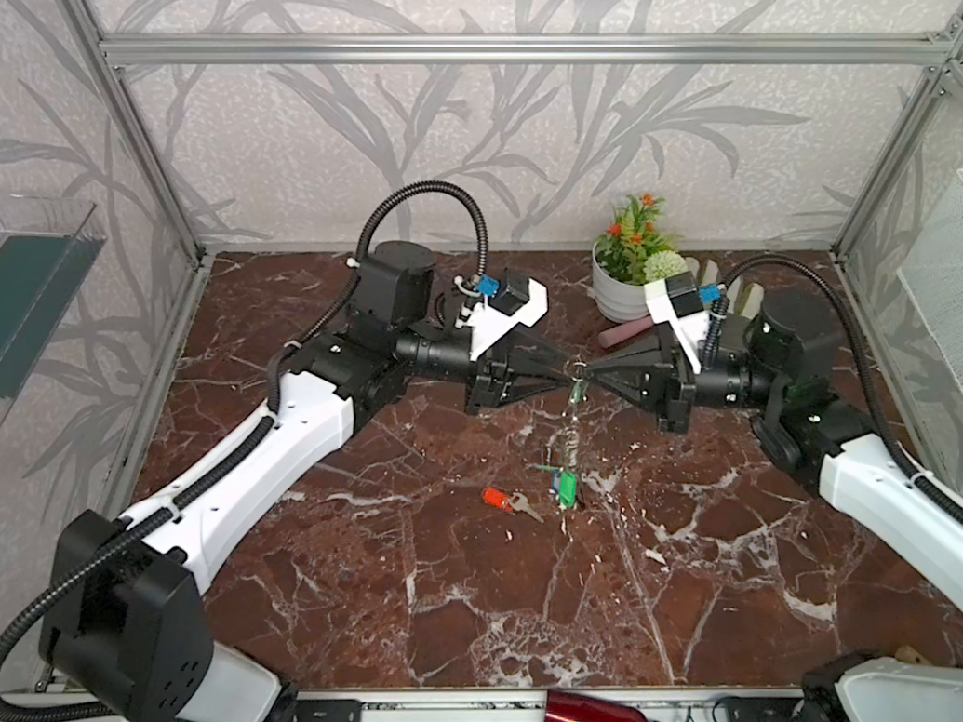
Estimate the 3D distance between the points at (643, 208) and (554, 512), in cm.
47.2
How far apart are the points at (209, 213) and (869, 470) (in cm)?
109.4
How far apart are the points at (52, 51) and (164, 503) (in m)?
0.737
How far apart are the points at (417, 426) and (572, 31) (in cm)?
61.5
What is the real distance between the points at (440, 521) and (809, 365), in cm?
52.9
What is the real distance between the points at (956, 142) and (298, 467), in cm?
102.6
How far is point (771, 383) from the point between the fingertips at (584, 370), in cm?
17.6
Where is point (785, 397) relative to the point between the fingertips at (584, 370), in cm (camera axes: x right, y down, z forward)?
17.1, 1.8, -7.4
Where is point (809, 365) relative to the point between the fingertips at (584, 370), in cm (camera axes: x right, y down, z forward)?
18.1, -1.4, -9.7
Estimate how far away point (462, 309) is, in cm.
62.4
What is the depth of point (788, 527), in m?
0.913
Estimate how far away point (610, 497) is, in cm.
93.9
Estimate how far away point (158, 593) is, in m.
0.410
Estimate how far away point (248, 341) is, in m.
1.109
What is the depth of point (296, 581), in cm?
86.8
